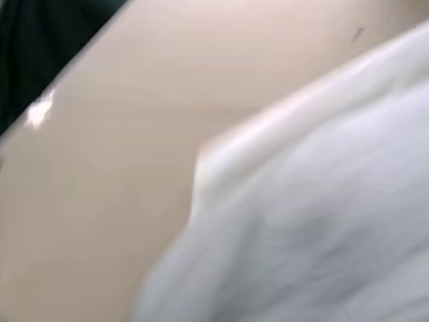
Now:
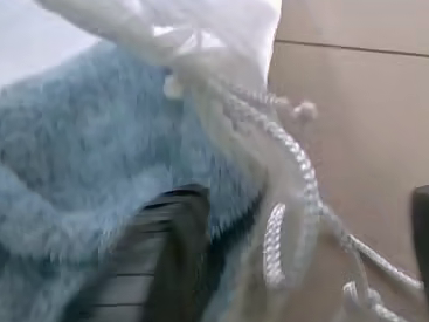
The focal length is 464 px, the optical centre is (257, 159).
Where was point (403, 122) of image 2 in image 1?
out of view
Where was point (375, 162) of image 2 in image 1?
out of view
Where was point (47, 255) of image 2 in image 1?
out of view
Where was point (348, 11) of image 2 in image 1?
out of view
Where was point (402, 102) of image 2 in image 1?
out of view
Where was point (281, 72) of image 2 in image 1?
out of view
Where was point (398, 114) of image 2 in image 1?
out of view
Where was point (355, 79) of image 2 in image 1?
out of view
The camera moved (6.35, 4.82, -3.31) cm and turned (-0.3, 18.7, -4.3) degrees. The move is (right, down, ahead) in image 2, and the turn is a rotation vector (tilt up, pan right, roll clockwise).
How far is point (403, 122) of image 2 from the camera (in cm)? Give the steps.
Same point in image 1: out of view, so can't triangulate
Depth ≈ 17.0 cm
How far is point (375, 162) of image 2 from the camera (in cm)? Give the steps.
Same point in image 1: out of view, so can't triangulate
Depth ≈ 16.0 cm
